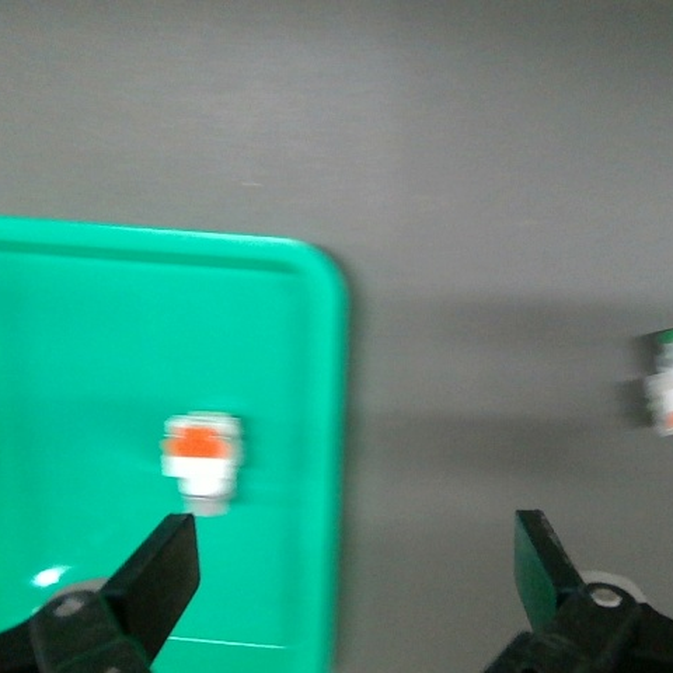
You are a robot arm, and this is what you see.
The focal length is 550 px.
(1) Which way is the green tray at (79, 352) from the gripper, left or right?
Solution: The green tray at (79, 352)? left.
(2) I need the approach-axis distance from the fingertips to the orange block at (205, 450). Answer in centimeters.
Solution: 17.1 centimeters along the approach axis.
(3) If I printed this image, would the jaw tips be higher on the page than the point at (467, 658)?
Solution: Yes.
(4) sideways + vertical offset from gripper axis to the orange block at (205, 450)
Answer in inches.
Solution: Move the gripper 4.2 inches to the left and 0.8 inches down.
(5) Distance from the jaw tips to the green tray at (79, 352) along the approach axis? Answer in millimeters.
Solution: 196 millimeters ahead.
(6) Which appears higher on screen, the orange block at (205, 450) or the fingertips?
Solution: The orange block at (205, 450) is higher in the image.
